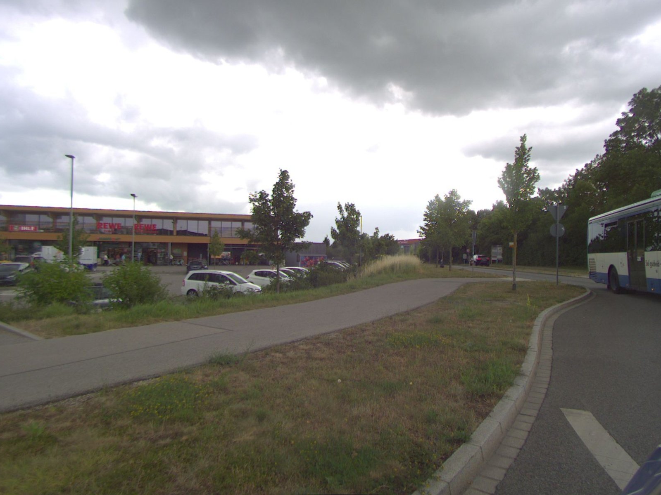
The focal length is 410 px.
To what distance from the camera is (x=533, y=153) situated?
14.1 meters

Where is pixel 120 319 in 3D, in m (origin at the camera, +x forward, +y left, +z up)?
(7.86, 3.96, -1.30)

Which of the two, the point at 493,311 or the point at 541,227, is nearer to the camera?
the point at 493,311

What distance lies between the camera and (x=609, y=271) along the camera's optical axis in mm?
15414

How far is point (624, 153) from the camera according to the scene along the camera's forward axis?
112 feet

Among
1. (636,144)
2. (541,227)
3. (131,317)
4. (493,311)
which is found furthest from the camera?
(541,227)

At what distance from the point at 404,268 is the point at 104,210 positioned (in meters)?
54.6

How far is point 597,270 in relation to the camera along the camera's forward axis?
54.8 feet

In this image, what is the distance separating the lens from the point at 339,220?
34.6m

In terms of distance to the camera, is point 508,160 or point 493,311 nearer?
point 493,311

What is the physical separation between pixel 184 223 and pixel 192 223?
1.53 meters

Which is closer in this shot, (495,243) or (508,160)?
(508,160)

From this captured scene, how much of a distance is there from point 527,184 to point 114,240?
5742 cm

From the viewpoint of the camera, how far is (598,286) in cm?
1709

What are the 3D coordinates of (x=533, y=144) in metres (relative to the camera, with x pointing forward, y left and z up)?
(13.99, -7.06, 3.43)

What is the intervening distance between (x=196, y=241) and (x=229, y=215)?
8896 millimetres

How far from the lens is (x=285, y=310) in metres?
9.29

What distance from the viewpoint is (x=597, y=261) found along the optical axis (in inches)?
656

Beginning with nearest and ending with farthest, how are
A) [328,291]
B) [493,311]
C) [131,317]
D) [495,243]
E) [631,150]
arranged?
[131,317] → [493,311] → [328,291] → [631,150] → [495,243]

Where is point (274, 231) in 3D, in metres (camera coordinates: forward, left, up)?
(18.58, 2.49, 0.69)

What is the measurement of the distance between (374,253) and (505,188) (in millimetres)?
34970

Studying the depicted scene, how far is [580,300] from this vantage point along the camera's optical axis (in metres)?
11.7

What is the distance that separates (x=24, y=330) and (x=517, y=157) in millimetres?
14056
